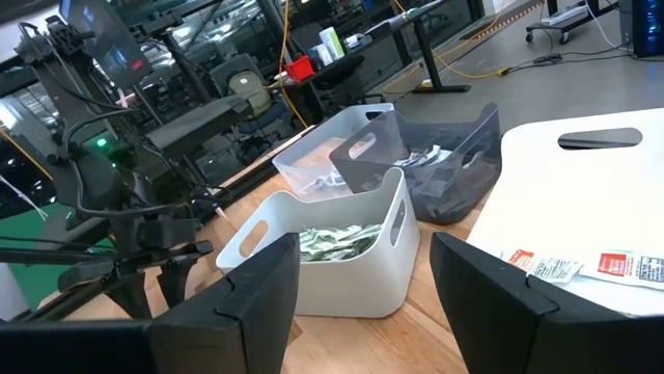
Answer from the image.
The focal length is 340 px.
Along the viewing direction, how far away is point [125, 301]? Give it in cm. 41.0
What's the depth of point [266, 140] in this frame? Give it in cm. 346.5
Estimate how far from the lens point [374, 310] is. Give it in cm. 31.0
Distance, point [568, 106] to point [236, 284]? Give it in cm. 266.8
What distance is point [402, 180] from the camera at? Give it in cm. 33.9
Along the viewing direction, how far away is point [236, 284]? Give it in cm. 6.9
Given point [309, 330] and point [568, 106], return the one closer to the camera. point [309, 330]
